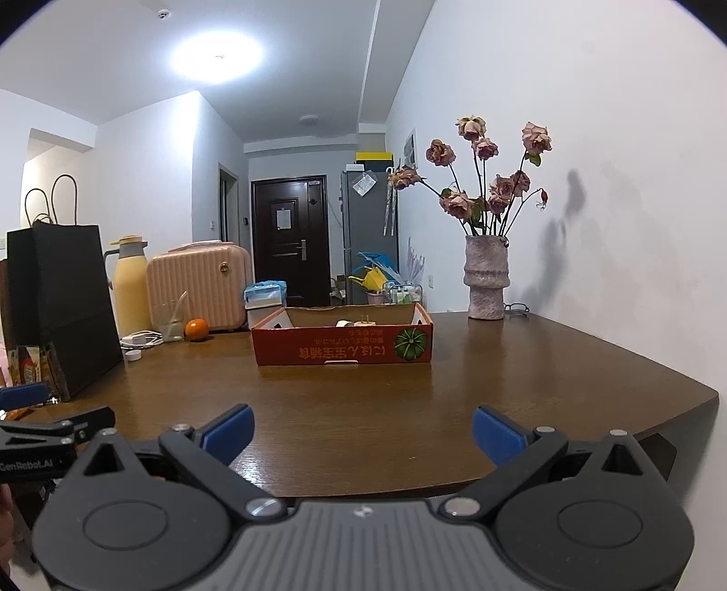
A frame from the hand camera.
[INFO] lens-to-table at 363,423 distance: 39.6 cm
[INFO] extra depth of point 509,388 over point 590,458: 40.2 cm
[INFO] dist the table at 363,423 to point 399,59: 288.3 cm
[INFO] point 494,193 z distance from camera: 76.1 cm
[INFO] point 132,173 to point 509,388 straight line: 365.5 cm
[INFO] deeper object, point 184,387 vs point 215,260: Point 215,260
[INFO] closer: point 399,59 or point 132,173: Point 399,59
